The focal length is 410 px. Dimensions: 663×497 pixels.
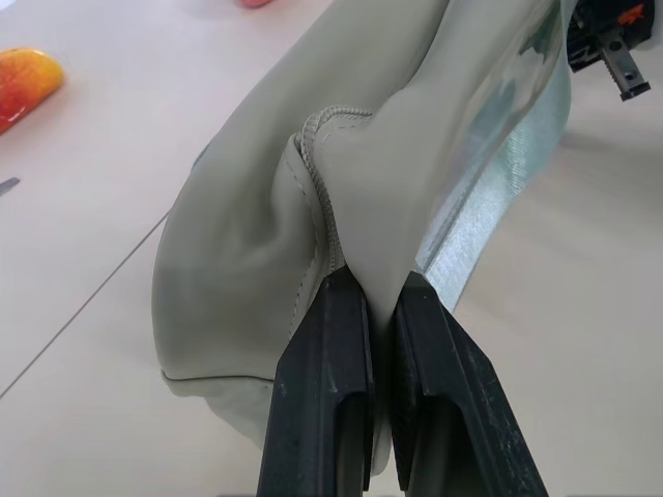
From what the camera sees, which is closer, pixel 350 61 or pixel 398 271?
pixel 398 271

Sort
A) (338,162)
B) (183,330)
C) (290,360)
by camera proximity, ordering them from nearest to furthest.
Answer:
(290,360)
(338,162)
(183,330)

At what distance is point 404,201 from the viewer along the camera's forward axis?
3.01 inches

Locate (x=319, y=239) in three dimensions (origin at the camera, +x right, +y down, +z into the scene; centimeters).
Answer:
(-0.3, -0.3, 9.6)

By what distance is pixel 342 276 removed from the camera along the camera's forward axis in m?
0.08

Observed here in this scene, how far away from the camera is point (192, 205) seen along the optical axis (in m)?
0.10

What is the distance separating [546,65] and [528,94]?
1.5 centimetres

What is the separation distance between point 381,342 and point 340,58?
8.2 centimetres

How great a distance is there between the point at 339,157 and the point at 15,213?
1.041 ft

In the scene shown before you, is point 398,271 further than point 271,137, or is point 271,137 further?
point 271,137

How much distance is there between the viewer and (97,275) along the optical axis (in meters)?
0.26

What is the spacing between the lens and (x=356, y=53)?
0.12m

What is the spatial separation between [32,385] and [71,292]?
0.06m

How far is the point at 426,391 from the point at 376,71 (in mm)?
90

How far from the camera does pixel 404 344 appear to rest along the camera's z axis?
0.215ft

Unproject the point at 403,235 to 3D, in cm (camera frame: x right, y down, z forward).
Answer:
(1.3, -0.3, 7.6)

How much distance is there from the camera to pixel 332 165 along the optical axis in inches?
3.38

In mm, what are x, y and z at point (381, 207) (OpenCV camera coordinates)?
(9, -8, 77)

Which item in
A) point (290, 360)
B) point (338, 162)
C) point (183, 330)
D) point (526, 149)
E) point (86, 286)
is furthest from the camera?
point (86, 286)

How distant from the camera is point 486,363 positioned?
65mm

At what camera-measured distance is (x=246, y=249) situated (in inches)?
3.99

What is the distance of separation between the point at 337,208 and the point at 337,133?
0.02 metres
